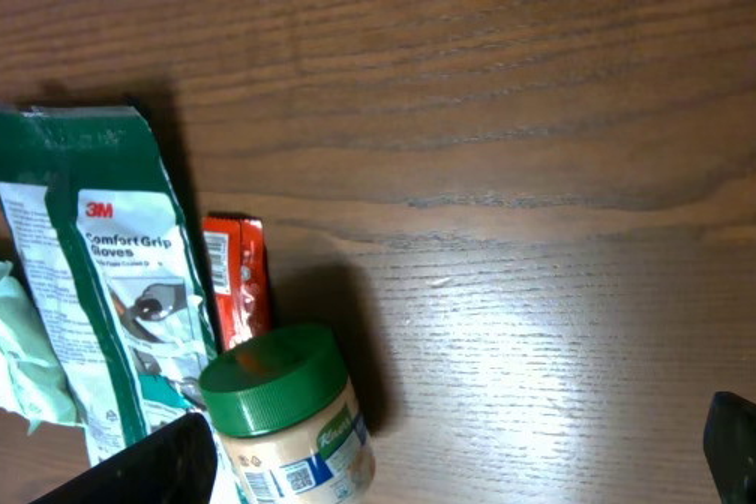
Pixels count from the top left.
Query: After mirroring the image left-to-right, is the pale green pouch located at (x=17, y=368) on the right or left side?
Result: right
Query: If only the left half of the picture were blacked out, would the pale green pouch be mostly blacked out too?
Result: yes
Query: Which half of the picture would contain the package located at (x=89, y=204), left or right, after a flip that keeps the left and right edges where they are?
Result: left
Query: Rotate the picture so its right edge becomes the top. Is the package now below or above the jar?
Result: below
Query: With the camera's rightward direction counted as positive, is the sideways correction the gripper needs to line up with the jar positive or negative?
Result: negative
